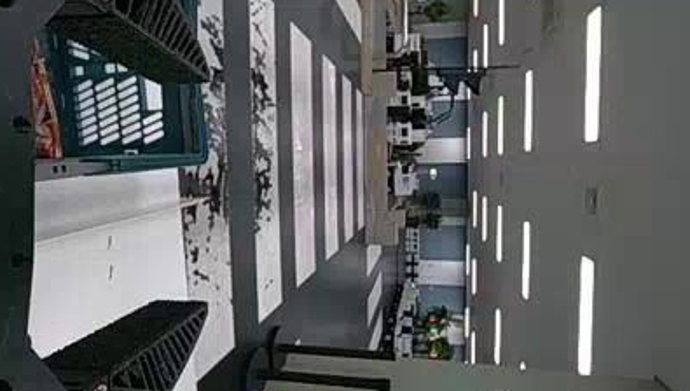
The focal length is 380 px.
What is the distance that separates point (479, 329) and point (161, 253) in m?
11.504

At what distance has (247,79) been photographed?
2.371m

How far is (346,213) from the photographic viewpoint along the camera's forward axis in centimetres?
515.3

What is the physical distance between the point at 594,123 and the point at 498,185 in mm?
5075

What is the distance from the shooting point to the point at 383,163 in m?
7.193

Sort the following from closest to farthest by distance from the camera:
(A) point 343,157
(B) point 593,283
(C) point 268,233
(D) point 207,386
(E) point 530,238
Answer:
(D) point 207,386, (C) point 268,233, (B) point 593,283, (A) point 343,157, (E) point 530,238

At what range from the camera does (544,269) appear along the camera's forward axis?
5.174m

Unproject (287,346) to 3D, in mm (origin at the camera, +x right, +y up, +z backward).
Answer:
(-424, -1116, -2804)

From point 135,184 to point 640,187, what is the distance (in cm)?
340.6

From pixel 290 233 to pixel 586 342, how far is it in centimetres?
312.2

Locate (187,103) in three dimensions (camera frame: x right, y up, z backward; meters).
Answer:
(-0.151, 0.089, -0.365)

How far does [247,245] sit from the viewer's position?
2386 millimetres

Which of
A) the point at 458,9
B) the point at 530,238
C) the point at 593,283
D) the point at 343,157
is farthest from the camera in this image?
the point at 458,9

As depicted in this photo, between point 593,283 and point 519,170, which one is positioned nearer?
point 593,283

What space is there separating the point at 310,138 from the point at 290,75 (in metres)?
0.691

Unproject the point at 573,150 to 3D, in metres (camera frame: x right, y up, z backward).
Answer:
(2.521, 0.493, -4.101)

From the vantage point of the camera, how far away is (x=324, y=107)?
406.3 cm

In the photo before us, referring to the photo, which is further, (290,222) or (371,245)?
(371,245)

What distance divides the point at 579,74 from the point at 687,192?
7.025 ft

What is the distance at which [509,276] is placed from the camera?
727.3 cm

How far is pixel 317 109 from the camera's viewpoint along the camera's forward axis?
3.829 meters

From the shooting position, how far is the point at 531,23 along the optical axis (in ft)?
18.779
